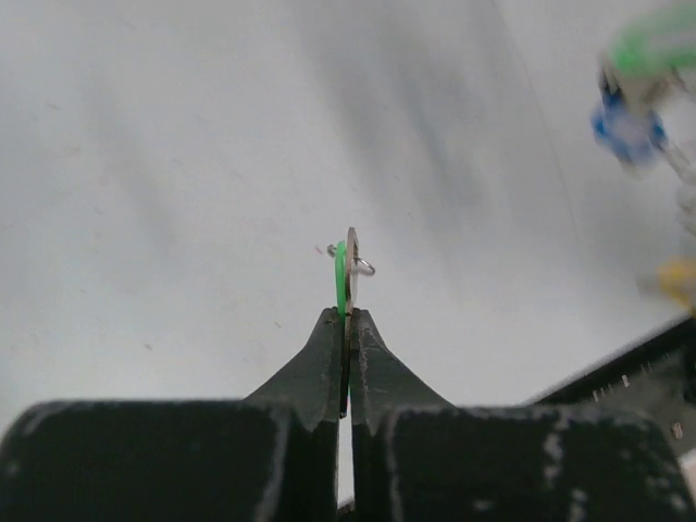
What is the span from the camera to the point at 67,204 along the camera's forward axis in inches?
11.69

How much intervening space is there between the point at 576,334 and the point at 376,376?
1.225 feet

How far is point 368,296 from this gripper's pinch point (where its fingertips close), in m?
0.206

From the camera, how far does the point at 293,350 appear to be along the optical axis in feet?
1.153

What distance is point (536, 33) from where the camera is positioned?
0.338 m

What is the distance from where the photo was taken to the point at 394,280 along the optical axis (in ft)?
1.170

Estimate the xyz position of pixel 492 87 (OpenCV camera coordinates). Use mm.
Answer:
(105, -127, 340)

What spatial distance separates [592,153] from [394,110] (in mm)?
169

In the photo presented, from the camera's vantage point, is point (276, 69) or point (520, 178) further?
point (520, 178)

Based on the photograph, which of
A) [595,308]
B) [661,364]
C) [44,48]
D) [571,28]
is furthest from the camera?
[661,364]

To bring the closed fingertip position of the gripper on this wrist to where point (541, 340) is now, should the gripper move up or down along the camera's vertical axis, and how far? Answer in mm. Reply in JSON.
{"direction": "down", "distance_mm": 50}

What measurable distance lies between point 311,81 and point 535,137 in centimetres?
17.6

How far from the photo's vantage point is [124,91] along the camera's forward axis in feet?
0.953

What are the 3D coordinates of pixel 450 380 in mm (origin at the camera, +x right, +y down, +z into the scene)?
(85, 99, 388)

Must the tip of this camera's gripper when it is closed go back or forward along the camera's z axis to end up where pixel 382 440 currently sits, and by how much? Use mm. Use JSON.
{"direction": "back", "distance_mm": 110}

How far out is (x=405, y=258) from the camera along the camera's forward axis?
1.163ft

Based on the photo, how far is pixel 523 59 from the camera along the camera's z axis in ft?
1.117

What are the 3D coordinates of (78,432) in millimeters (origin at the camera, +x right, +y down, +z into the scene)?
(-19, 12, 34)

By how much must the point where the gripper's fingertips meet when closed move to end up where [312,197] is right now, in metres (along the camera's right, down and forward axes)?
(-0.025, -0.064, 0.180)

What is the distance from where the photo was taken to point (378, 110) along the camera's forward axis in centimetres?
32.6

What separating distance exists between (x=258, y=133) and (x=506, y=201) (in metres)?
0.194

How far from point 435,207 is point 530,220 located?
8.2 centimetres

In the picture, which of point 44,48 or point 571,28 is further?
point 571,28

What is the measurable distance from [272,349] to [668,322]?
0.362 m

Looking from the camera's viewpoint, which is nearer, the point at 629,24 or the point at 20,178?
the point at 20,178

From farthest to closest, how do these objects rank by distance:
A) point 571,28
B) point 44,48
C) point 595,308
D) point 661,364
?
point 661,364 → point 595,308 → point 571,28 → point 44,48

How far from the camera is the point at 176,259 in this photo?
31.9 centimetres
